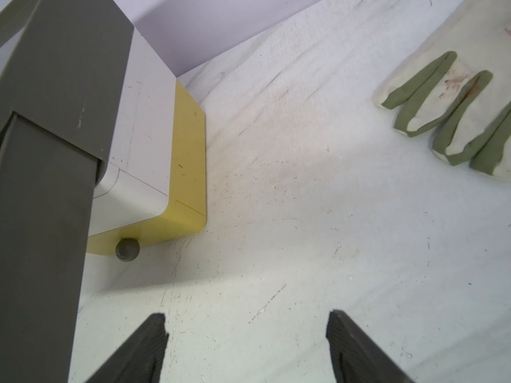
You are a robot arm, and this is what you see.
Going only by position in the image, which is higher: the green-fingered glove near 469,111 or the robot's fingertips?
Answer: the green-fingered glove near 469,111
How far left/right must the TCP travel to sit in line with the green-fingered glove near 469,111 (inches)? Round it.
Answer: right by 8 inches
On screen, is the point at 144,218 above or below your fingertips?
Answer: above
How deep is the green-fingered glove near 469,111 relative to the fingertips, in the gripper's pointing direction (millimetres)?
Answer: ~155 millimetres
